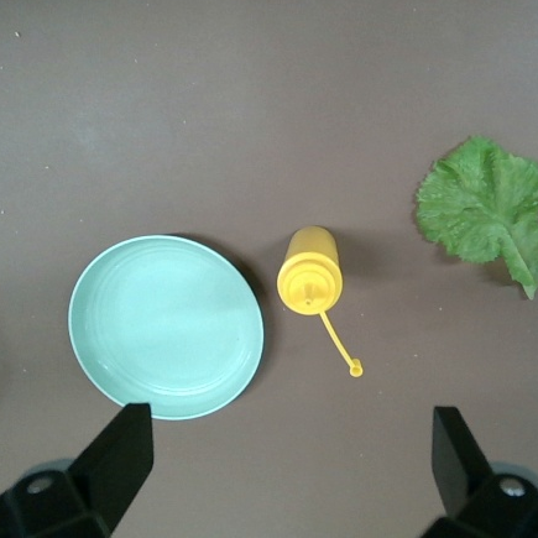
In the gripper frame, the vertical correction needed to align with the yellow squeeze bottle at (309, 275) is 1.7 centimeters up.
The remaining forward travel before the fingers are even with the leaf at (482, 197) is 30.6 centimeters.
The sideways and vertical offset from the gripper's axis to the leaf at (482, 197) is 16.3 centimeters to the right and 6.9 centimeters up.
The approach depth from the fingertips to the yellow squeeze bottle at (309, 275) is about 17.5 centimeters.
